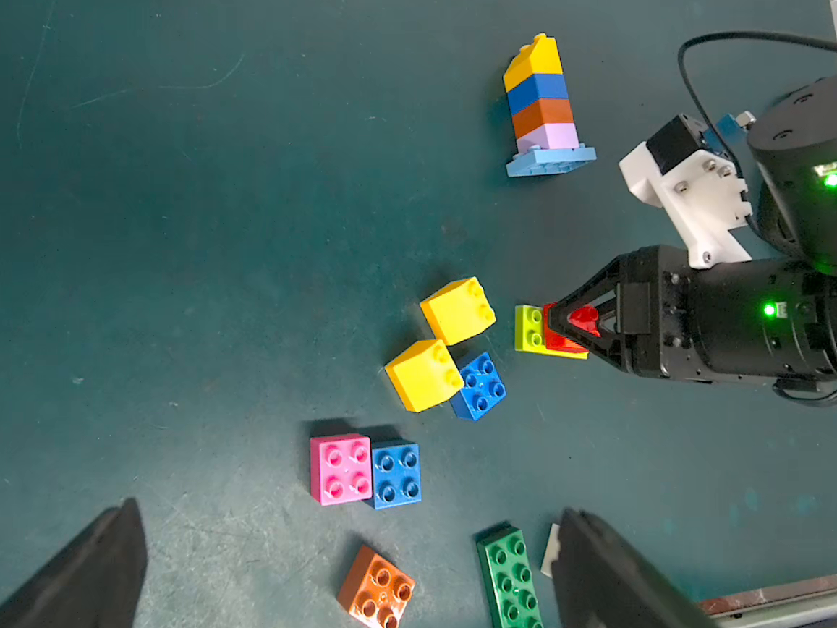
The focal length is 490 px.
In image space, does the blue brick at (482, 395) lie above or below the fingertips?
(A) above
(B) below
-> (A) above
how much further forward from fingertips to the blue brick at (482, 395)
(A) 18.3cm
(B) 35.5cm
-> (A) 18.3cm
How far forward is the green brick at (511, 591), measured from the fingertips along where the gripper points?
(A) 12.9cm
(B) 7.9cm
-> (A) 12.9cm
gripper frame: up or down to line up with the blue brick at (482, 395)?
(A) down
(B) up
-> (A) down
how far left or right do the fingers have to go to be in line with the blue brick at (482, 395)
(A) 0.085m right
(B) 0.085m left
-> (A) 0.085m right
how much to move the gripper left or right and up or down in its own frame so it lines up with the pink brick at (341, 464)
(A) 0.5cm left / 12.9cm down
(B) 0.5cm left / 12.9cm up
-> (A) 0.5cm left / 12.9cm down
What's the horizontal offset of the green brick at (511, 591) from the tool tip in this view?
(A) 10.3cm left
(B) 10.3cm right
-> (B) 10.3cm right
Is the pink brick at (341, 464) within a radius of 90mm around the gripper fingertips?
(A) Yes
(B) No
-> (B) No
